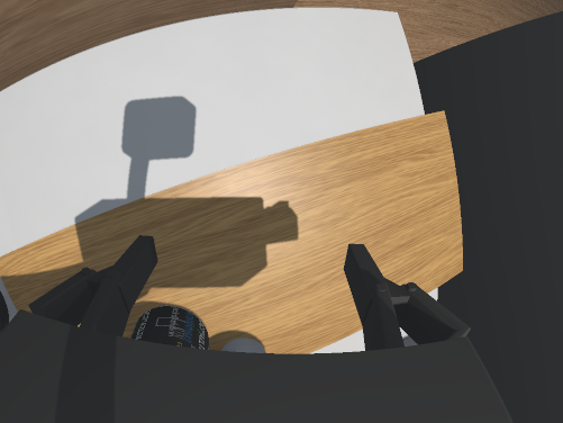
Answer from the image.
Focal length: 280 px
> how far to strafe and how far to raise or lower to aim at the spot at pixel [239, 21]
Measure in inches.
0.7 to the left, then 5.8 up
> You're trying to reach the spot at pixel [316, 24]. Move left or right?
right
> Given the gripper's current pointing direction, how far ahead of the fingertips is the spot at pixel [239, 21] in inches?
5.7
> In the approach direction, what's the distance between the fingertips and the spot at pixel [453, 189] in inches?
6.1
> What direction, left or right, puts the gripper in line with the spot at pixel [453, 189]?
right
> what depth is the spot at pixel [316, 24] at
Measure in inches.
9.1
